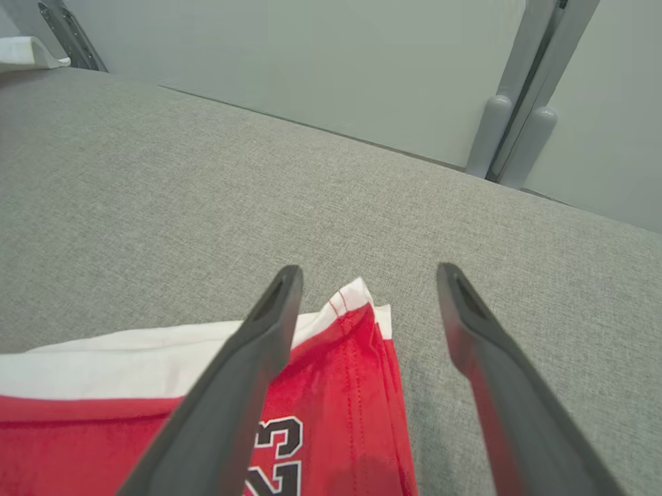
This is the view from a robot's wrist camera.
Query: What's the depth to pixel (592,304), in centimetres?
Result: Roughly 19 cm.
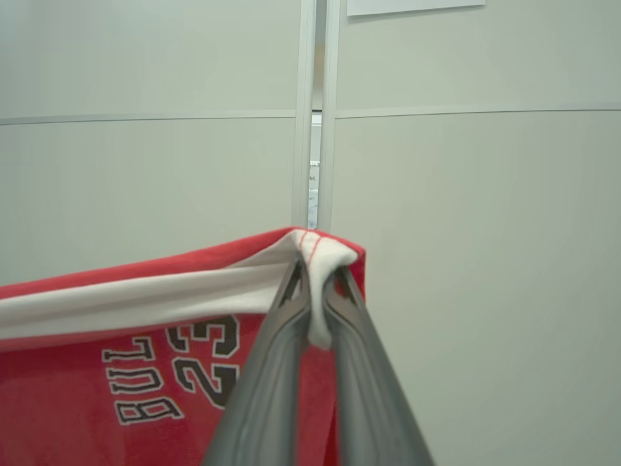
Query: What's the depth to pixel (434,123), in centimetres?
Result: Roughly 74 cm.
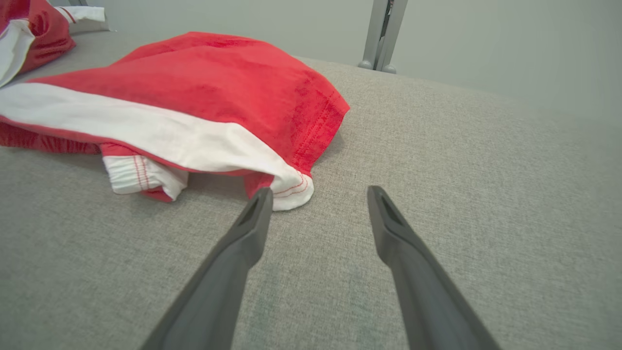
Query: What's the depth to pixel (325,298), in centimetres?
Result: Roughly 13 cm.
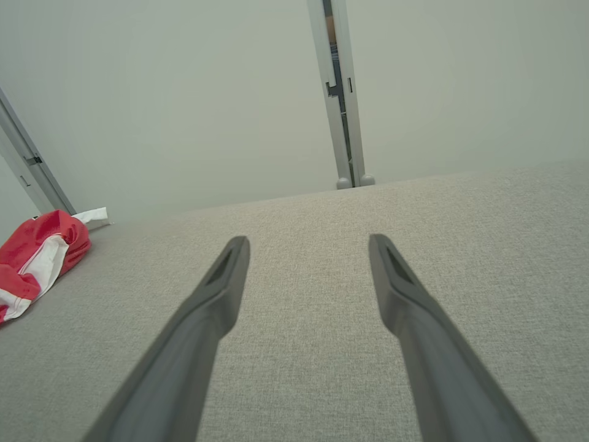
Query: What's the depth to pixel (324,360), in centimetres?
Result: Roughly 24 cm.
